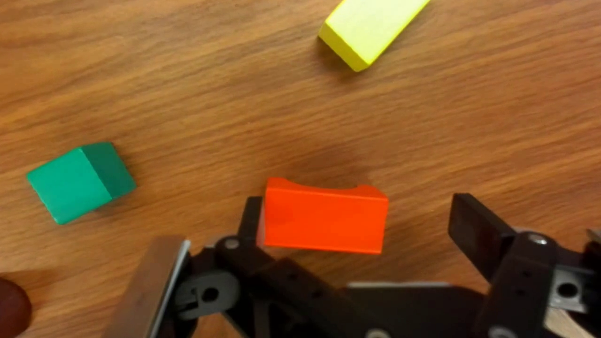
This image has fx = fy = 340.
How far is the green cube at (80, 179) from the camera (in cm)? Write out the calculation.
Physical span ≈ 2.8 cm
Opposite edges: (67, 153), (95, 209)
Span in the image = √((95 - 67)² + (209 - 153)²) = 63 px
Depth = focal length × physical span / span in the image = 340 × 2.8 / 63 = 15.1 cm
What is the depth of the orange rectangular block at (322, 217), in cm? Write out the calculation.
Physical span ≈ 2.9 cm
Opposite edges: (320, 249), (325, 189)
Span in the image = √((325 - 320)² + (249 - 189)²) = 60 px
Depth = focal length × physical span / span in the image = 340 × 2.9 / 60 = 16.4 cm
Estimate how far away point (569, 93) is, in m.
0.189
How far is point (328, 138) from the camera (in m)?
0.190
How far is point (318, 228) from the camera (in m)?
0.166
